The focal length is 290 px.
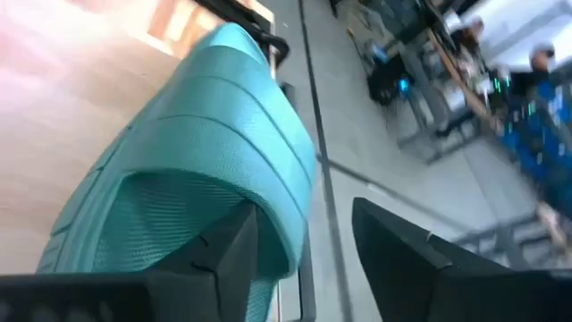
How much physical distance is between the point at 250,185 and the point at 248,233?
0.02 meters

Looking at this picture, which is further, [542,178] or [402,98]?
[542,178]

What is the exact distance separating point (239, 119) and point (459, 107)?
134.64 inches

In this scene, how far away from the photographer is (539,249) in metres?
2.26

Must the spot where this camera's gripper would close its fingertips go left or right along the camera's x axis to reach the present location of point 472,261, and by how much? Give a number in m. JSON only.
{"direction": "right", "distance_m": 0.030}

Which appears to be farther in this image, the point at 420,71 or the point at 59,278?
the point at 420,71

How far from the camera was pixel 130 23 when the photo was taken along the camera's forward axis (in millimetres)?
437

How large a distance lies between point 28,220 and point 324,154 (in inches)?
83.63

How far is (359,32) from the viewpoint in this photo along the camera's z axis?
4374mm

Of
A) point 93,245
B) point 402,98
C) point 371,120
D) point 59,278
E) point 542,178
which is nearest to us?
point 59,278

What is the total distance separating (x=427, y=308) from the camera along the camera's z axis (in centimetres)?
6.4

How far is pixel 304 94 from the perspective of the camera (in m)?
2.48

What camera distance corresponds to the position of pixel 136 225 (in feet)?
0.35

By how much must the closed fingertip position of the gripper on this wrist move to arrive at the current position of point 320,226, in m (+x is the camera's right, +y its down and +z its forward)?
(0.212, 0.396, 1.691)

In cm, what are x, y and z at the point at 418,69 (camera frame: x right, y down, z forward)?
(148.1, -98.7, 321.1)

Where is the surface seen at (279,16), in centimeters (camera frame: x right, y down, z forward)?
(-4.9, -143.1, 293.6)

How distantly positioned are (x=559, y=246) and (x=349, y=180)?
1.51m

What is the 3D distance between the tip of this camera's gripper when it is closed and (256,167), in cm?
2.6

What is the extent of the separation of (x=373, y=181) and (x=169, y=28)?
2.23 m

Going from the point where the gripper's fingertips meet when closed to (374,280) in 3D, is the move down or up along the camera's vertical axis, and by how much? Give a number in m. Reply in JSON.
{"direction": "down", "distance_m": 0.019}

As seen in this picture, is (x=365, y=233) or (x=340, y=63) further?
(x=340, y=63)

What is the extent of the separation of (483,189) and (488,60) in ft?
5.65

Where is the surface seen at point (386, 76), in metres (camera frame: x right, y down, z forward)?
(1.168, -0.942, 3.336)

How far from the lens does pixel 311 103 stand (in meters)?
2.48

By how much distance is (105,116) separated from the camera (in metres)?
0.18

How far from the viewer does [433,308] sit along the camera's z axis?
6.2cm

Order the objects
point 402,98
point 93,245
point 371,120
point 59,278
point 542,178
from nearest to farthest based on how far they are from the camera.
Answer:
point 59,278 < point 93,245 < point 371,120 < point 402,98 < point 542,178
